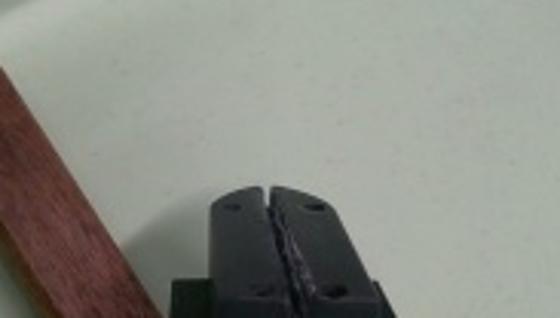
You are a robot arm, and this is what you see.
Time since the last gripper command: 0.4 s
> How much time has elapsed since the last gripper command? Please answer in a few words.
0.4 seconds.
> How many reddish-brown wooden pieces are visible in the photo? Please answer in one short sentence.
There is one reddish-brown wooden piece visible.
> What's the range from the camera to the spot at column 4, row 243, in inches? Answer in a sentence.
The scene depth at the spot at column 4, row 243 is 3.8 in.
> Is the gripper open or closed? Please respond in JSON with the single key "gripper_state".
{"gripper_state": "closed"}
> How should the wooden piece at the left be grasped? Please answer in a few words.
Grip it across its narrow sides.
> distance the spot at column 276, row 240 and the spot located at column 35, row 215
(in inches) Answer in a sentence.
The direct distance between the spot at column 276, row 240 and the spot located at column 35, row 215 works out to 1.5 in.
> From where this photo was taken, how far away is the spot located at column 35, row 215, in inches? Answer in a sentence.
Along the camera's viewing axis, the spot located at column 35, row 215 is 3.9 in out.
